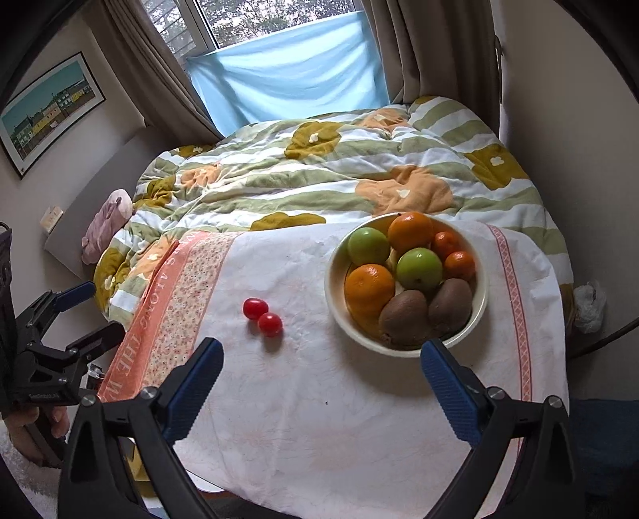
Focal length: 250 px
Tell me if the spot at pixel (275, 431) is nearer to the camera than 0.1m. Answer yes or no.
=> no
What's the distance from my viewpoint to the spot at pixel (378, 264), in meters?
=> 0.297m from the camera.
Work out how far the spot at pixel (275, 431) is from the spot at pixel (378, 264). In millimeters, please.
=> Close to 238mm.
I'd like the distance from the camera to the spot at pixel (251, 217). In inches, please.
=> Around 30.8in.
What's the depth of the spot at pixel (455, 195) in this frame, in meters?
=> That's 0.577m.
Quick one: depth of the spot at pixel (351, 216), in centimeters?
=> That's 64.5cm.
